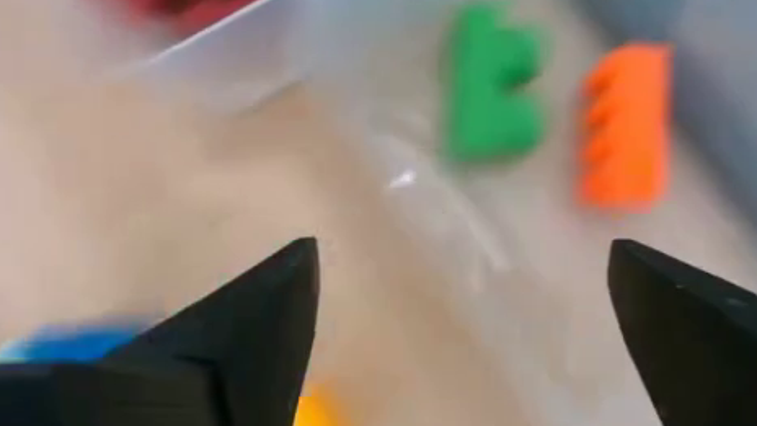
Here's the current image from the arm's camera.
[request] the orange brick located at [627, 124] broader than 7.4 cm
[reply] No.
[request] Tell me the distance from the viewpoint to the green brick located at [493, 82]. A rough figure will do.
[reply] 24 cm.
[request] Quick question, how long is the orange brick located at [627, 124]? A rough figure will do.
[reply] 7 cm.
